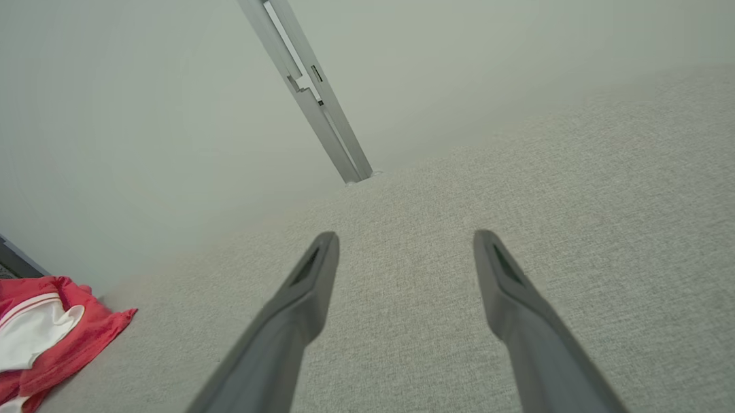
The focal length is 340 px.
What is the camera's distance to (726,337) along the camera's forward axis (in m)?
0.146

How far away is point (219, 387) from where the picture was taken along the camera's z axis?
61mm

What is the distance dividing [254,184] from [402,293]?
2.197ft

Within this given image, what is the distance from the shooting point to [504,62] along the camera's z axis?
0.654 metres

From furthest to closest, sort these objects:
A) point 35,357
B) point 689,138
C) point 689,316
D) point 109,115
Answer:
point 109,115, point 35,357, point 689,138, point 689,316

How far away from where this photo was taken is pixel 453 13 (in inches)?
24.34

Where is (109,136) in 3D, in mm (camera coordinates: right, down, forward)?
(-593, -162, 804)

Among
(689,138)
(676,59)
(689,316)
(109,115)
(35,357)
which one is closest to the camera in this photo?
(689,316)

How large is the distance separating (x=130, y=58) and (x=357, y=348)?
2.547ft

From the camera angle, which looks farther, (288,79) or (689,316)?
(288,79)

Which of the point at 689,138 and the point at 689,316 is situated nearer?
the point at 689,316

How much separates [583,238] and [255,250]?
365 mm

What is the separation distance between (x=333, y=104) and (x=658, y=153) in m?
0.590

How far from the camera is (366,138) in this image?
0.764m

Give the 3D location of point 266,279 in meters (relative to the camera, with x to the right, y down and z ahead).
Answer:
(-0.106, 0.078, 0.363)

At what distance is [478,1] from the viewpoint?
60.4 cm

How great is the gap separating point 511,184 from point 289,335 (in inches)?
11.35

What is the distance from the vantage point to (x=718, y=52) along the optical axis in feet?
1.979

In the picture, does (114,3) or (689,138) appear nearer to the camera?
(689,138)

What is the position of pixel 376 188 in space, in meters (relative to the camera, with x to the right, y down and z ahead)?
(0.012, -0.023, 0.433)

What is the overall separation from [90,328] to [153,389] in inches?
7.10

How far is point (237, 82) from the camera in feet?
2.358

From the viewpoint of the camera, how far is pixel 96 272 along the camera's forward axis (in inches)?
41.13
